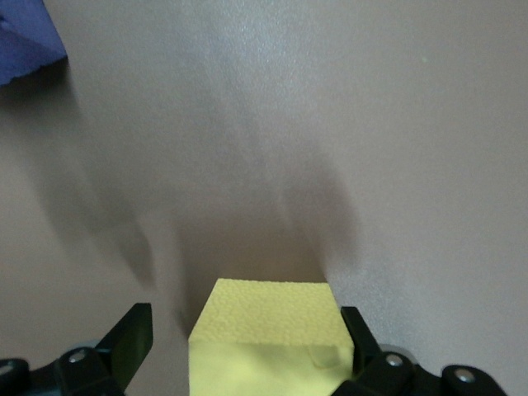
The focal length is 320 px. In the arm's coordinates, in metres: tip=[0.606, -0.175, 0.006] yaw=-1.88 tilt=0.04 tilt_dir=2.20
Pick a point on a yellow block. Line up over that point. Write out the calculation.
Yellow block: pixel (274, 338)
Spot straight below the gripper: (246, 322)
Gap right in the image ≈ 0.014 m
Gap up in the image ≈ 0.017 m, after correcting for the viewing angle (in raw pixels, the point is below the landing spot)
Image right, in the arm's axes = (cos(yaw), sin(yaw)) = (cos(-1.88), sin(-1.88)) = (-0.304, -0.953)
Image up, in the arm's axes = (-sin(yaw), cos(yaw)) = (0.953, -0.304)
Move = gap right × image right + gap up × image up = 0.014 × (-0.304, -0.953) + 0.017 × (0.953, -0.304) = (0.012, -0.019) m
Target = tip + move = (0.606, -0.175) + (0.012, -0.019) = (0.618, -0.194) m
Distance to move = √(0.012² + (-0.019)²) = 0.022 m
Lined up to begin with (within 0.02 m)? 0.022 ≥ 0.02, so no
